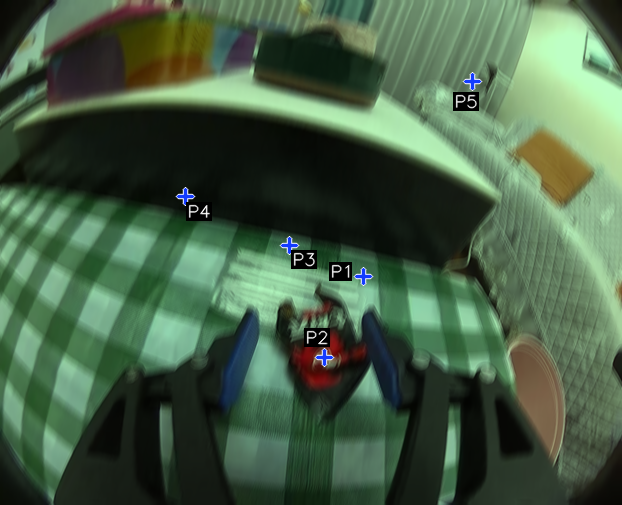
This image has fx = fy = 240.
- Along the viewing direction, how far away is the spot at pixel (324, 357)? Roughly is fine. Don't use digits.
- twelve centimetres
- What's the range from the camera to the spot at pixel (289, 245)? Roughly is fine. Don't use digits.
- nineteen centimetres
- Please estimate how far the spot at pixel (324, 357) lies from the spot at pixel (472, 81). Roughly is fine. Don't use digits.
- two hundred thirty-eight centimetres
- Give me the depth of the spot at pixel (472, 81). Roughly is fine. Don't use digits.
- one hundred thirty centimetres
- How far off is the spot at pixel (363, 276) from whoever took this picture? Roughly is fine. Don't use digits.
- nineteen centimetres
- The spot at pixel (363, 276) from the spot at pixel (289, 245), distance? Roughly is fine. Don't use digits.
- six centimetres
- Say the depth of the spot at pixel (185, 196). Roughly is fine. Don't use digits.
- seventeen centimetres
